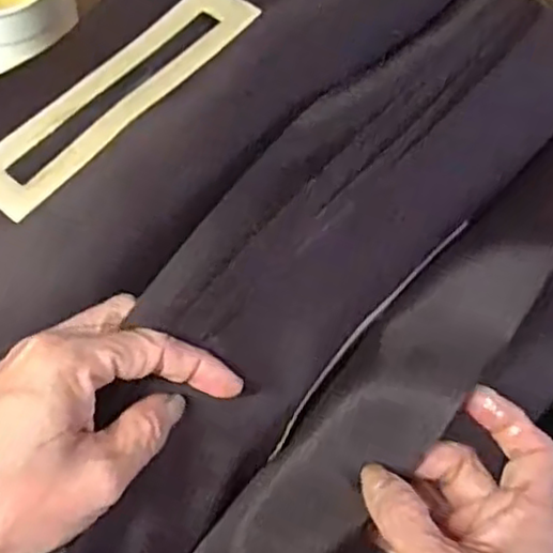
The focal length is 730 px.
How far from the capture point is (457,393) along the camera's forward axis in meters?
0.34

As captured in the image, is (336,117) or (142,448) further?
(336,117)

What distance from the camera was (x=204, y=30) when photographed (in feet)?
1.21

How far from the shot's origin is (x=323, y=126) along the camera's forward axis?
36.8 cm

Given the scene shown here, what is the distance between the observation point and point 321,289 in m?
0.35

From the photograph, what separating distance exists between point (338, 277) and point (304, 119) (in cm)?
8.2

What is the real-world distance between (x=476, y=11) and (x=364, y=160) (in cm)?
14.1

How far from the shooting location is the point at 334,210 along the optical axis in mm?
351

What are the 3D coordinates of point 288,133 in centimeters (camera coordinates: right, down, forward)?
(0.5, -7.1, 36.1)

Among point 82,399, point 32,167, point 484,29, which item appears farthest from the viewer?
point 484,29

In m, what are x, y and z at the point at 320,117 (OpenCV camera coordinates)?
(0.022, -0.080, 0.370)

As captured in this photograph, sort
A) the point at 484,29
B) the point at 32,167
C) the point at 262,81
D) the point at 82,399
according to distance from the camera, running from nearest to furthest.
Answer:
1. the point at 82,399
2. the point at 32,167
3. the point at 262,81
4. the point at 484,29

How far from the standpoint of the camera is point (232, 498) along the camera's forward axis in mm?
343

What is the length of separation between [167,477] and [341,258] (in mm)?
129

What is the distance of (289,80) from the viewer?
1.232 ft

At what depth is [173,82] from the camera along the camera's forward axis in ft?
1.15

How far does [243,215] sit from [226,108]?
6.1cm

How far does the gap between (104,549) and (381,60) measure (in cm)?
28.2

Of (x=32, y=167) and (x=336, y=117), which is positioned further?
(x=336, y=117)

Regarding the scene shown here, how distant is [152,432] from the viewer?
0.29 meters

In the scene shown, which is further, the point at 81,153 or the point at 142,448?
the point at 81,153

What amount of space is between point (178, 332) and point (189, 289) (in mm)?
20

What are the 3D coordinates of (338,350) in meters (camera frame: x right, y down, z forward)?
(0.029, 0.035, 0.356)
